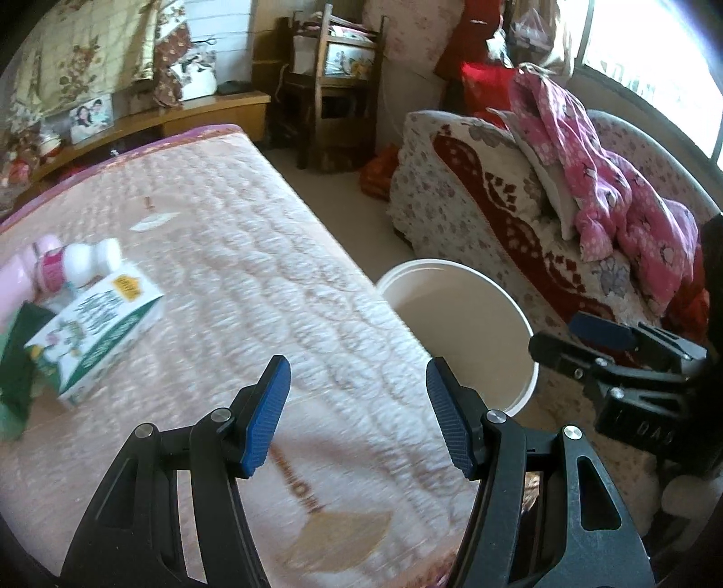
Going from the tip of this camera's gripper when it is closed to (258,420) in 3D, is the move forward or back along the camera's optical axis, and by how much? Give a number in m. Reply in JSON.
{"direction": "back", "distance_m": 0.054}

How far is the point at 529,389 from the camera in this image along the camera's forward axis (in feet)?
1.00

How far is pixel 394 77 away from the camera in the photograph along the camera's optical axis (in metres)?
1.15

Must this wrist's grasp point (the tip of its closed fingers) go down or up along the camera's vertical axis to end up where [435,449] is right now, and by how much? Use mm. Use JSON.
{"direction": "down", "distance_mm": 69}

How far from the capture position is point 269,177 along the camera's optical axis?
374mm

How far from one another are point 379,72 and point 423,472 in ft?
5.21

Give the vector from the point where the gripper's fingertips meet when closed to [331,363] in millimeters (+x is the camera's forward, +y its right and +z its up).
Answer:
(70, -19, -15)

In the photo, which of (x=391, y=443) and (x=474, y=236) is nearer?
(x=391, y=443)

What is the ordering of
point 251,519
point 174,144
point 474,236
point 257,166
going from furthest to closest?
point 474,236
point 174,144
point 257,166
point 251,519

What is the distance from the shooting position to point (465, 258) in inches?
29.89

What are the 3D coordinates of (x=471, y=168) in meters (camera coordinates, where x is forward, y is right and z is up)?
(0.615, 0.291, 0.324)

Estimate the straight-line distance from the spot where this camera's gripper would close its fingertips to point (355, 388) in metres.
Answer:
0.07

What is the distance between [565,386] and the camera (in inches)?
22.19

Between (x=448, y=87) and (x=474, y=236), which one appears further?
(x=448, y=87)

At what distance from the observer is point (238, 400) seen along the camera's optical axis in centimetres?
8.4

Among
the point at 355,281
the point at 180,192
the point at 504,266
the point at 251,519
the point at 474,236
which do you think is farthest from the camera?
the point at 474,236

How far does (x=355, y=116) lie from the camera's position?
128.0 cm

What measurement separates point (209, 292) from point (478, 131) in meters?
0.74

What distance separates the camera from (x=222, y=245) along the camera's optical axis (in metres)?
0.27

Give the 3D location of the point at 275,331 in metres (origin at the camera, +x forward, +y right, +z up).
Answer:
(0.211, -0.064, -0.028)

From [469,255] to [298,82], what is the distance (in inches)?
47.25

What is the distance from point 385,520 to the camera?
0.13m

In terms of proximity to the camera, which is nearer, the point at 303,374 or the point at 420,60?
the point at 303,374

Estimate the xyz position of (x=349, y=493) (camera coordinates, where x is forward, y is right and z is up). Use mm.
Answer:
(141, -5, -122)

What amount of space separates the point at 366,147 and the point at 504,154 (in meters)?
0.94

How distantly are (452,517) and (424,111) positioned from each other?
95.3 cm

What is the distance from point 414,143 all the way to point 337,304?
75.1 cm
